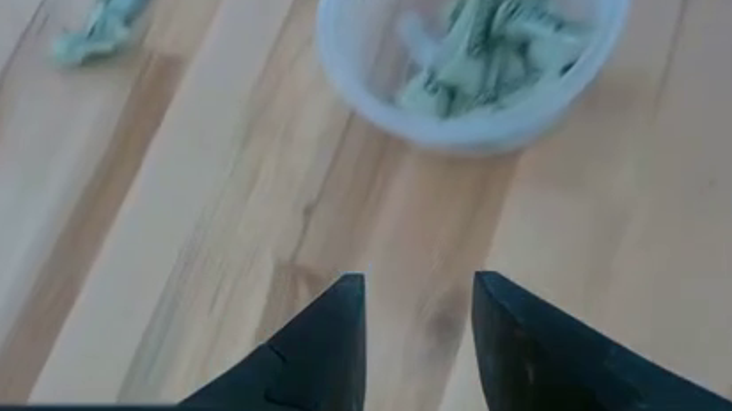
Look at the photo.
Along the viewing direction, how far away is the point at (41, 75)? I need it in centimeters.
Maybe 32.9 cm.

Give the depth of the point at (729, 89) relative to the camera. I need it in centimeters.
Maybe 21.2 cm.

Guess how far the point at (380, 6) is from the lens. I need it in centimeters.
That's 23.7 cm.

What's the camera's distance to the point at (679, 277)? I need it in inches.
Somewhere near 7.7 in.

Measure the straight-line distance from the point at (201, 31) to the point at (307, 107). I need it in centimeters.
About 8.4 cm apart.

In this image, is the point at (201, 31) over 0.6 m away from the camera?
no

